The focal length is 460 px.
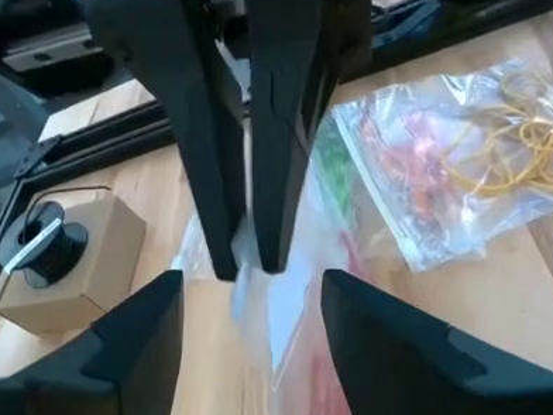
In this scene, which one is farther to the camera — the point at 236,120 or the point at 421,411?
the point at 236,120

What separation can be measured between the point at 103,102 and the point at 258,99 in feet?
1.97

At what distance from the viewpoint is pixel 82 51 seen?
15.3cm

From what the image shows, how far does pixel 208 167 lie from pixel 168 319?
46 mm

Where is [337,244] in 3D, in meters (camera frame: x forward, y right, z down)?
(0.335, 0.042, 0.027)

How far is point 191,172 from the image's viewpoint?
115mm

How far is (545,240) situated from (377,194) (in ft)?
0.35

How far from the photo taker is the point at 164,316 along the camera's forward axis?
0.251ft

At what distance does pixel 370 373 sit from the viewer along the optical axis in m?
0.08

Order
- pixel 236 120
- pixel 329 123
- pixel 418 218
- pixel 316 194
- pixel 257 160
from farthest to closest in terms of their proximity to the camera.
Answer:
pixel 329 123 > pixel 316 194 > pixel 418 218 > pixel 236 120 > pixel 257 160

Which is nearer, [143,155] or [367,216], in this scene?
[367,216]

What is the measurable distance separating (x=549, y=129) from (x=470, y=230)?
0.10 m

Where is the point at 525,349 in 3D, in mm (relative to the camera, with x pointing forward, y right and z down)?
(261, 131, 76)

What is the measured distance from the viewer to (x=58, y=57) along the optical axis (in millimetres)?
152

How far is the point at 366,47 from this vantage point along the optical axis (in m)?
0.14

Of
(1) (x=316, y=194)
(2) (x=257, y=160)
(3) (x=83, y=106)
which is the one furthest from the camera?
(3) (x=83, y=106)

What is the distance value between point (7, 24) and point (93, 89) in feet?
0.14

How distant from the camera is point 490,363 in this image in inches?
2.63

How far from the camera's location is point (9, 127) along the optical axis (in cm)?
177.1

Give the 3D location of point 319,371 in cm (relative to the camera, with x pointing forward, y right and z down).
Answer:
(29.0, 2.6, 10.3)

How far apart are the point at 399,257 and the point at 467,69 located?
0.19m

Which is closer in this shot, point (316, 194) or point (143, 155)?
point (316, 194)

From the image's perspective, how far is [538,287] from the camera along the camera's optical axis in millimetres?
279
